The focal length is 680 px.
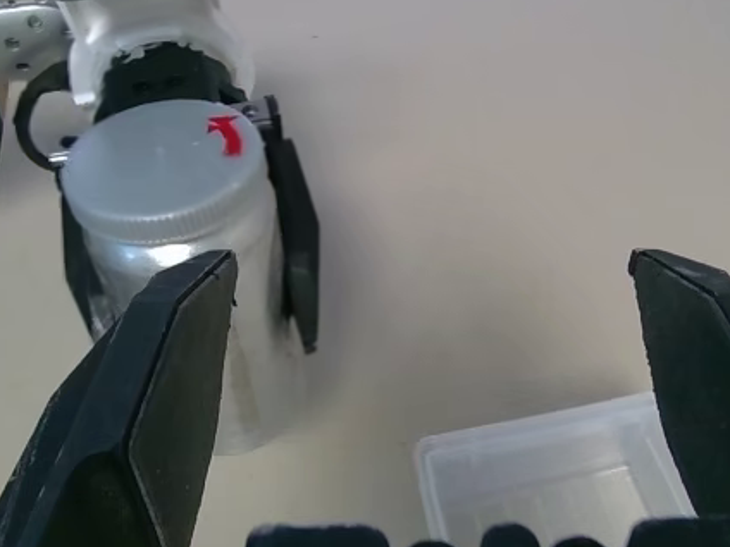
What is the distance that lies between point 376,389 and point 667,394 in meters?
0.215

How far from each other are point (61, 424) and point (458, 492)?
22.2 centimetres

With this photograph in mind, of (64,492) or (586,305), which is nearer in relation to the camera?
(64,492)

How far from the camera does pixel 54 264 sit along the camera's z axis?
37.0 centimetres

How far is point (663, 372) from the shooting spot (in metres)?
0.110

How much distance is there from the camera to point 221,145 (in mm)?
173

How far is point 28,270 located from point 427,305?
0.701ft

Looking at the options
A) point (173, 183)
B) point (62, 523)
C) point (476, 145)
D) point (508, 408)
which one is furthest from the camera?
point (476, 145)

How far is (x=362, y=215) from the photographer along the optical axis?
1.294 ft

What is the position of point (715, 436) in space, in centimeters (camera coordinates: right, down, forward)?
(4.8, 2.2, 9.2)

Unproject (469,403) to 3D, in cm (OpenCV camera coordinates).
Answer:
(4.7, 5.9, 30.9)

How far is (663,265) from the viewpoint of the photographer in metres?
0.112

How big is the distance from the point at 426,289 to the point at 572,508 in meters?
0.128

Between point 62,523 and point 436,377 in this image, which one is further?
point 436,377

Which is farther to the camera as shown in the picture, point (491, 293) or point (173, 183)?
point (491, 293)

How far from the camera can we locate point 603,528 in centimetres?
26.4

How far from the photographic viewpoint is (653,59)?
1.577ft

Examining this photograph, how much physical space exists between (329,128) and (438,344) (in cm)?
19.0

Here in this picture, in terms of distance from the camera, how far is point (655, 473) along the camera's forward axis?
10.62 inches

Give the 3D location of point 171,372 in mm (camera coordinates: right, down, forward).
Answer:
(-28, 14, 98)

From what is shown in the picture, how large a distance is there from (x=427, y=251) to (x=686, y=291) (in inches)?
10.48

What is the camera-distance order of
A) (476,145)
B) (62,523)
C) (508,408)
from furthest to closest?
(476,145)
(508,408)
(62,523)

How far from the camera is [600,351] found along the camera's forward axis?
0.321m
